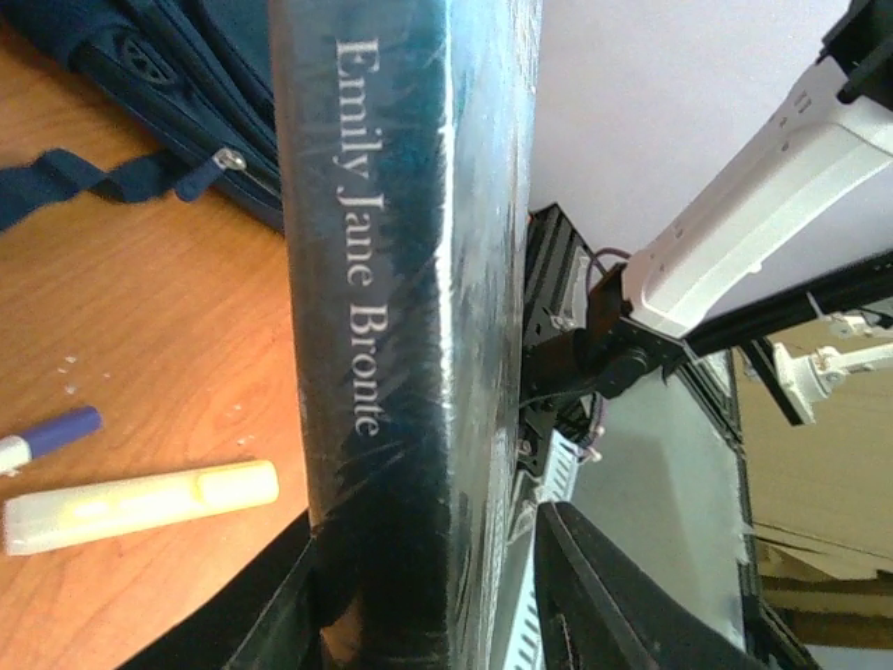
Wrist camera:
[INFO] the dark book at (405,97) lateral position vs fingertips: 0.4 centimetres to the left.
[INFO] planar gripper move to the navy strap at (60,173): 18.4 centimetres to the left and 3.4 centimetres up.
[INFO] axial distance tip to the navy strap at (60,173): 19.4 centimetres.
[INFO] the dark book at (405,97) depth from viewpoint: 5.4 centimetres.
[INFO] EE vertical move in image to aim at the dark book at (405,97): Up.
